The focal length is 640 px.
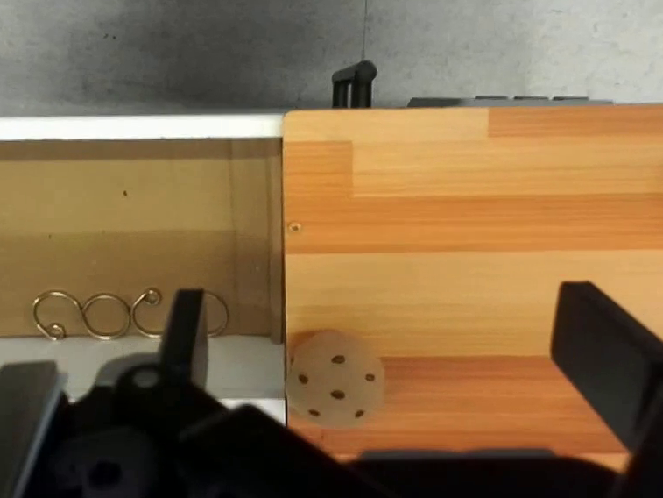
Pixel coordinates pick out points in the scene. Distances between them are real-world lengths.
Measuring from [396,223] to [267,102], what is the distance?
60.6cm

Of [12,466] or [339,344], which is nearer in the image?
[12,466]

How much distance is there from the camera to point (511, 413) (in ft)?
1.219

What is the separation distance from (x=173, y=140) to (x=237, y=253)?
9.0 cm

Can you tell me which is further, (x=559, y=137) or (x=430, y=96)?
(x=430, y=96)

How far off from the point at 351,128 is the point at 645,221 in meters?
0.161

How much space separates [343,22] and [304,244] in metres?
0.628

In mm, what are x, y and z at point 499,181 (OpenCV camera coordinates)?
(88, -35, 346)

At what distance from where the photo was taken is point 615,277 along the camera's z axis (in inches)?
14.00

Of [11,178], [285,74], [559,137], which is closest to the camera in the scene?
[559,137]

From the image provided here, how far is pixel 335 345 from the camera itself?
348 mm

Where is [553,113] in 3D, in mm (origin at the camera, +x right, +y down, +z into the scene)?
(114, -70, 342)

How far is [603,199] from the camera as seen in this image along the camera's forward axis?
34.8 centimetres

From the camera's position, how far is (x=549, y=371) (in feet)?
1.202

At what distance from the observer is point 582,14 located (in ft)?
2.981

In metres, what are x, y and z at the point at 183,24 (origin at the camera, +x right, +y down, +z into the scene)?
(-0.208, -0.316, 0.883)

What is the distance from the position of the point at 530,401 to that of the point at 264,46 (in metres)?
0.673

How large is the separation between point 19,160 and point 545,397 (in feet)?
1.191

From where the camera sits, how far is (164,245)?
0.446m

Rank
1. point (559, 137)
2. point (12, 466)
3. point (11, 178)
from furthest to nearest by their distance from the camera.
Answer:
point (11, 178) > point (559, 137) > point (12, 466)

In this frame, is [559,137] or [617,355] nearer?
[617,355]

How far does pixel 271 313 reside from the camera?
0.458 m

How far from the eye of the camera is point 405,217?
34.8 cm
